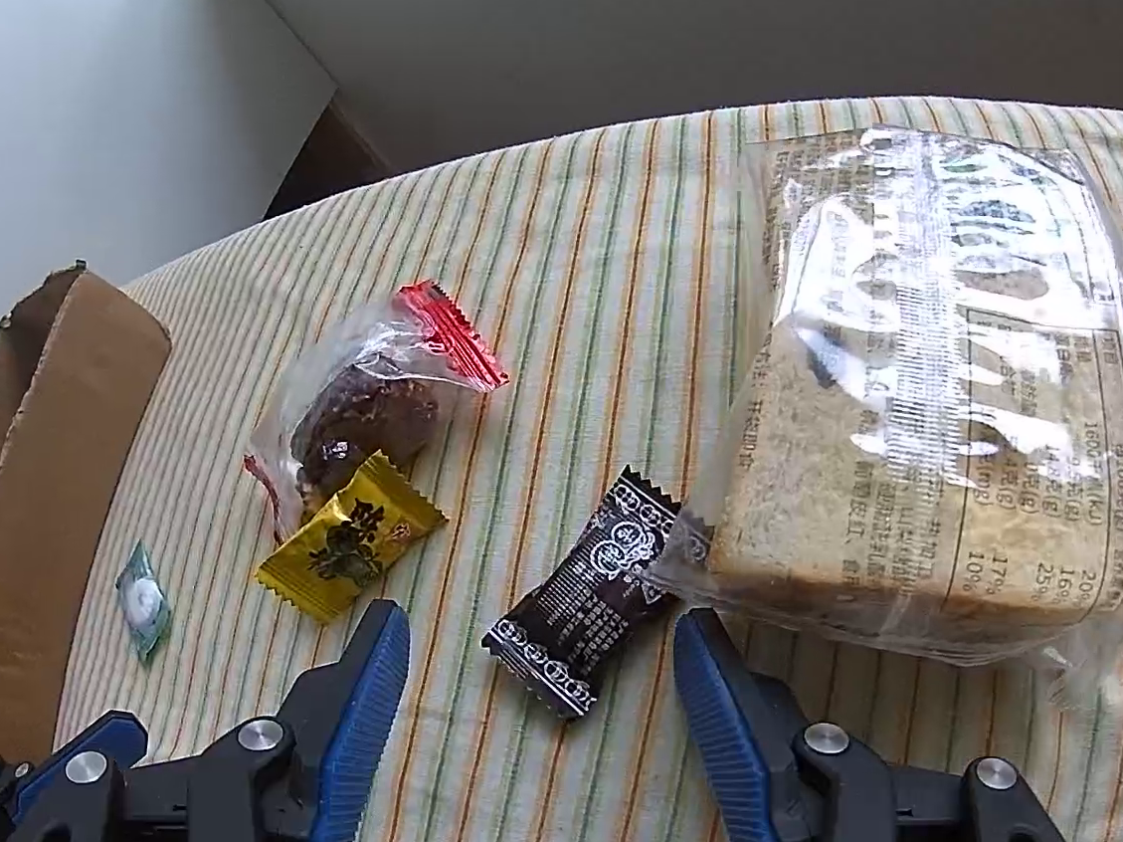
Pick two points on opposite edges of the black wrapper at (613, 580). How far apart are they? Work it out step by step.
True size ≈ 5.0 cm
Opposite edges: (526, 684), (679, 503)
Size in the image = sqrt((679 - 526)^2 + (684 - 503)^2) = 237 px
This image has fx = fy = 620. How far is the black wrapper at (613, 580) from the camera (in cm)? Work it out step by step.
Distance = focal length * true size / size in the image = 620 * 5.0 / 237 = 13.1 cm
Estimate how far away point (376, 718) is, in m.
0.096
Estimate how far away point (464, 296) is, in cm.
18.5
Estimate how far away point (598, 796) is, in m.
0.116
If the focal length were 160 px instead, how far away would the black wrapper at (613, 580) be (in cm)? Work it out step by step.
Distance = focal length * true size / size in the image = 160 * 5.0 / 237 = 3.4 cm
